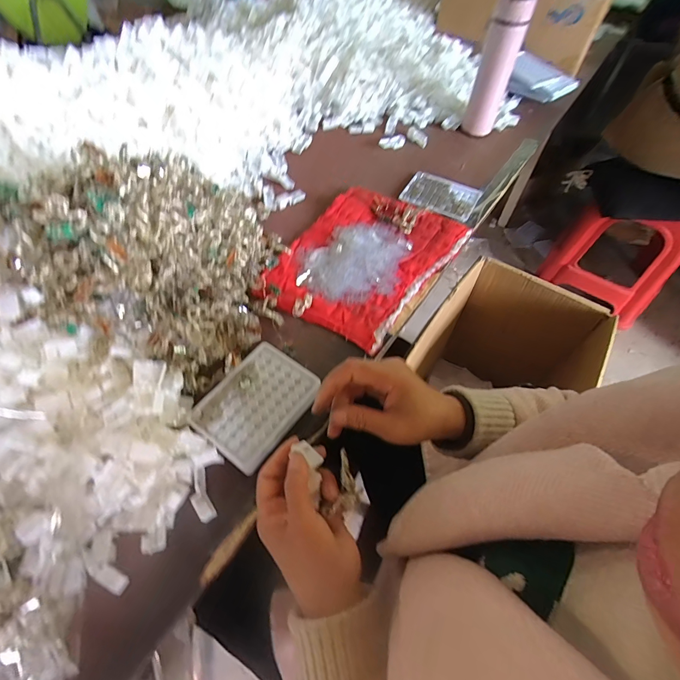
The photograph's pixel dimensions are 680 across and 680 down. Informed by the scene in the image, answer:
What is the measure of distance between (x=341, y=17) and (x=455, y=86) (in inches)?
12.52

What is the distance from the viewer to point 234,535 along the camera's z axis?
37.2 centimetres

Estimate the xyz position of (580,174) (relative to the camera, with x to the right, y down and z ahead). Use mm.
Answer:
(797, -548, 1212)

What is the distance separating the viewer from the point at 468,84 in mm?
850

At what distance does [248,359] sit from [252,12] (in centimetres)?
109.7

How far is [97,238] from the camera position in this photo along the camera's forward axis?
0.37 m

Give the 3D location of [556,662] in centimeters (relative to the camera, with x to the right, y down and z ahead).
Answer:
(9.7, 14.4, 16.4)

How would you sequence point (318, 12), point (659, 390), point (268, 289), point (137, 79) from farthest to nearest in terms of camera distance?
1. point (318, 12)
2. point (137, 79)
3. point (268, 289)
4. point (659, 390)

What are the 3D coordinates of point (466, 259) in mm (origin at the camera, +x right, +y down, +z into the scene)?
(521, -332, 1510)

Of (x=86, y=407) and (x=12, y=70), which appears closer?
(x=86, y=407)

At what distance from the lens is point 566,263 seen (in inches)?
53.29

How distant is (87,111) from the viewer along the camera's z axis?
1.920 feet

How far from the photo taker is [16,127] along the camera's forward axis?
1.653 ft

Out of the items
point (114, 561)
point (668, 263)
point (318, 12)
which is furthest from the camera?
point (668, 263)

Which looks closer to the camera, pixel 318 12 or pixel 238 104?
pixel 238 104

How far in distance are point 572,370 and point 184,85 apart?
1.06 metres

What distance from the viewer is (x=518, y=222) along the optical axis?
1.88 m

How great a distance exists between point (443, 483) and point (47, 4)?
223.0 centimetres

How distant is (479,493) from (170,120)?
772mm

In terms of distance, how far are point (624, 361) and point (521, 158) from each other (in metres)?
1.02

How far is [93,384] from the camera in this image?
0.39 meters

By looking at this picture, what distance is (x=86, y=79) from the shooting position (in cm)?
62.6

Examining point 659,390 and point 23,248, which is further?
point 23,248
